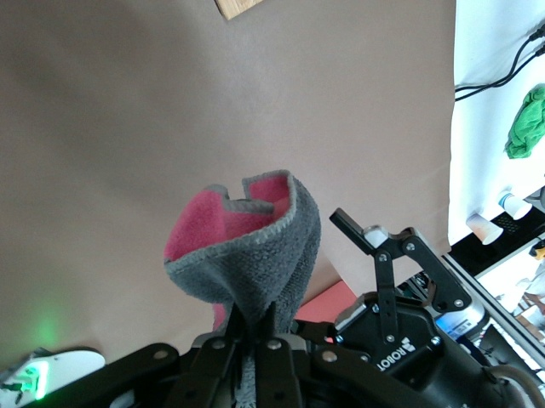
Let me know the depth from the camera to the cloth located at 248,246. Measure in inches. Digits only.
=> 5
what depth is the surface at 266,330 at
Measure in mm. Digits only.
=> 133
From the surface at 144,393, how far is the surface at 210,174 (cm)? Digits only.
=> 46
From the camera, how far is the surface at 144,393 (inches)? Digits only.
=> 4
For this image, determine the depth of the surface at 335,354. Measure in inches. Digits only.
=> 4
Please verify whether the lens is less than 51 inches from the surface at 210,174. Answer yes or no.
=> Yes.
